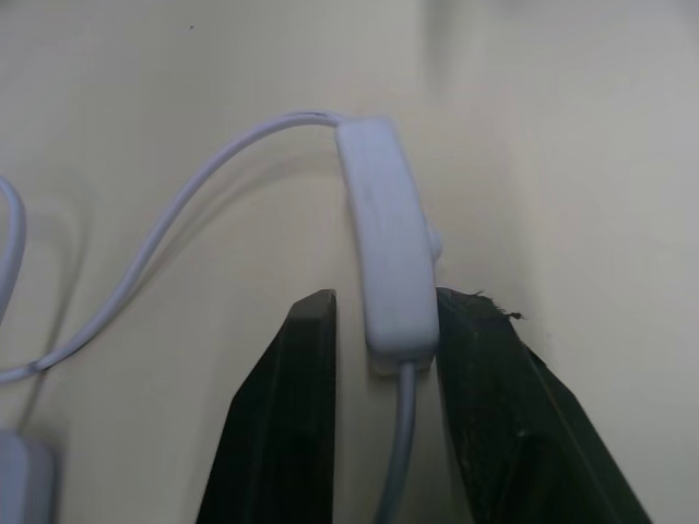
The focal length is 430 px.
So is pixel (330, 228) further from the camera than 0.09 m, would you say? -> Yes.
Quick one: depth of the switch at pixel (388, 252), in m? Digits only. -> 0.083
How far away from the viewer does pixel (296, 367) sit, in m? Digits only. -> 0.073
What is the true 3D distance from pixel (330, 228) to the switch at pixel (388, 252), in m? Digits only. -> 0.043
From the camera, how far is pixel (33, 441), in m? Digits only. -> 0.105
